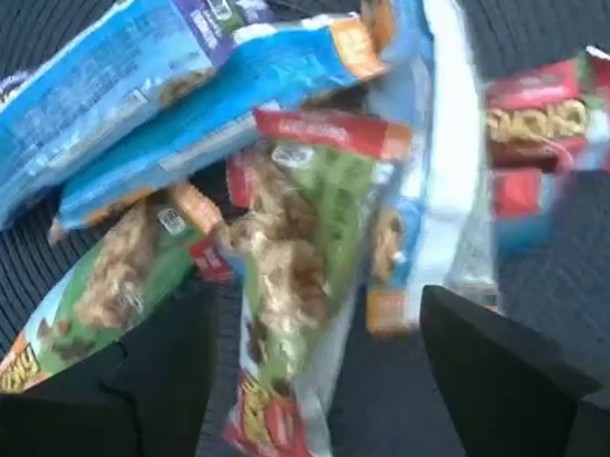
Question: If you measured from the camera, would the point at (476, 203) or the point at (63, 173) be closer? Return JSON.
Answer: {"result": "point at (476, 203)"}

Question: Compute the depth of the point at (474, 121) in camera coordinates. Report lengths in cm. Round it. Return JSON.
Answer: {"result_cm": 12}

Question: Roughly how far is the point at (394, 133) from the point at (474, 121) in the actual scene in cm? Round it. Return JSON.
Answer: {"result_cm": 2}

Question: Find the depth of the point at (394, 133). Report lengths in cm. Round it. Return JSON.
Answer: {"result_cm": 11}

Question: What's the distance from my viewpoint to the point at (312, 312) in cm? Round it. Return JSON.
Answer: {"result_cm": 12}

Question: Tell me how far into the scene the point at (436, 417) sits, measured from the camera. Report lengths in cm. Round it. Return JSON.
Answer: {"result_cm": 16}

